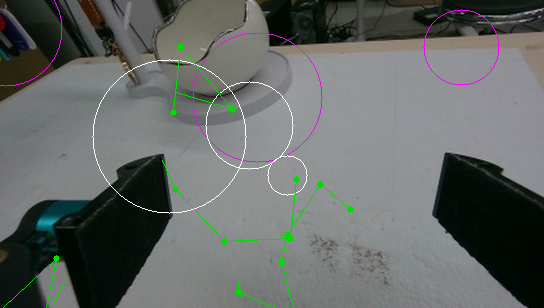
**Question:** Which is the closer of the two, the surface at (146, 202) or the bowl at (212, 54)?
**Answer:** the surface at (146, 202)

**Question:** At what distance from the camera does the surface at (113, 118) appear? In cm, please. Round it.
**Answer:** approximately 38 cm

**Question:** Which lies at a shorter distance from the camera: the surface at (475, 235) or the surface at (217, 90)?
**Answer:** the surface at (475, 235)

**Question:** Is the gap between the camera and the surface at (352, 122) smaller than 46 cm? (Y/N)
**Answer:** Y

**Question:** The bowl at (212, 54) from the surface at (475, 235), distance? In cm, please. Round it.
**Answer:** approximately 26 cm

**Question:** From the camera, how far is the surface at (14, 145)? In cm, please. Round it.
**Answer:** approximately 38 cm

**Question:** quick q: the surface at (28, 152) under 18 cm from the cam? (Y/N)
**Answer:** N

